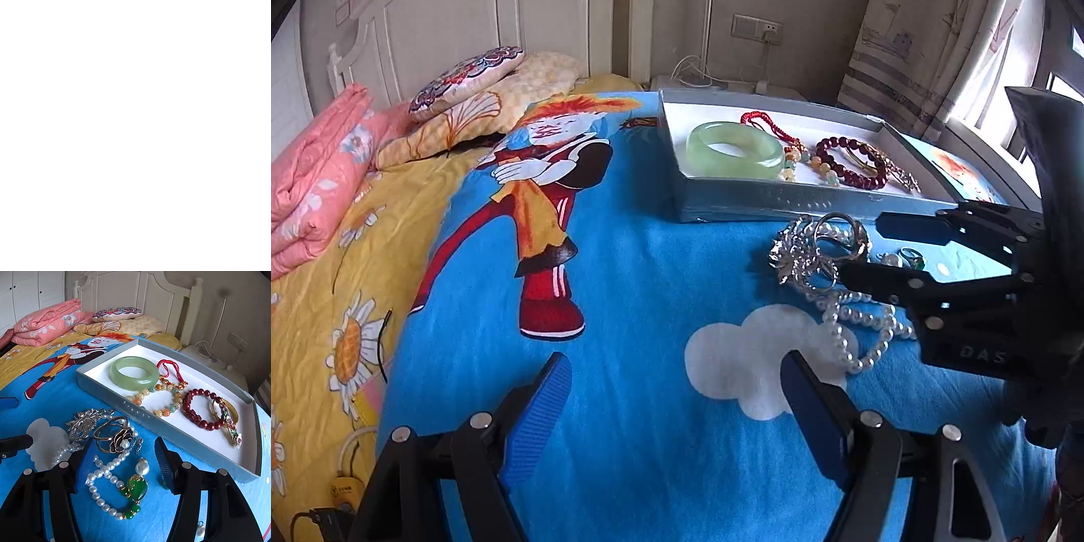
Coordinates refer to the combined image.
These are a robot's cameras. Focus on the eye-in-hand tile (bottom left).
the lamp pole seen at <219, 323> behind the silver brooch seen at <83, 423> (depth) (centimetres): 43.4
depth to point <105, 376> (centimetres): 20.1
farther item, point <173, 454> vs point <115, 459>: point <115, 459>
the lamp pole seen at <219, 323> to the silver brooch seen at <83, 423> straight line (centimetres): 93.2
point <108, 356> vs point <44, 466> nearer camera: point <44, 466>
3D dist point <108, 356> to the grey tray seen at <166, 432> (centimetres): 15.5
